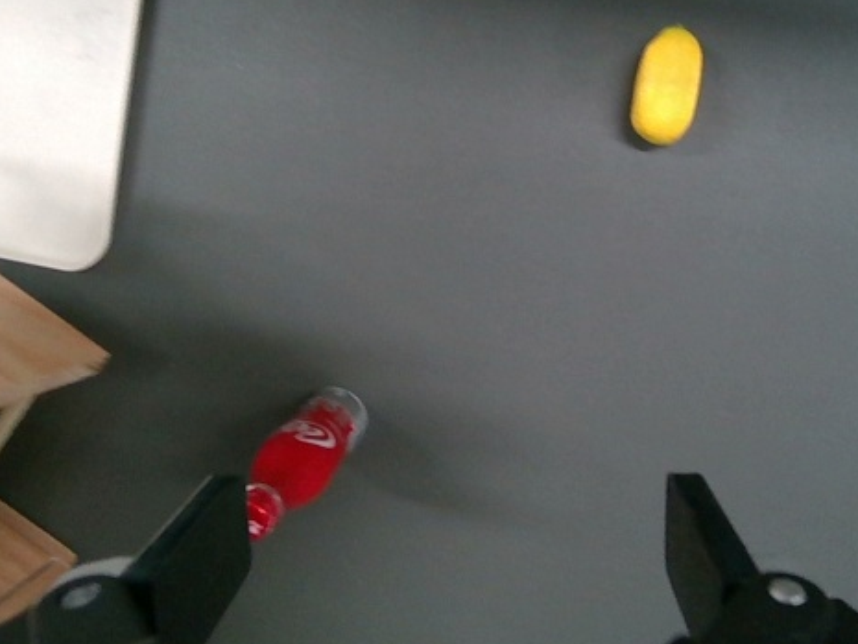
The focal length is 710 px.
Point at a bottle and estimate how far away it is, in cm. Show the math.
Position in the image: (297, 460)
Opposite edges: (271, 435), (324, 488)
Size in the image = sqrt((324 - 271)^2 + (488 - 435)^2) = 75 px
Physical size: about 5.2 cm
Depth = focal length * physical size / size in the image = 710 * 5.2 / 75 = 49.2 cm
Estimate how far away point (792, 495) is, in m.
0.596
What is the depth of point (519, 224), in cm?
58.2
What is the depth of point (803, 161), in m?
0.569
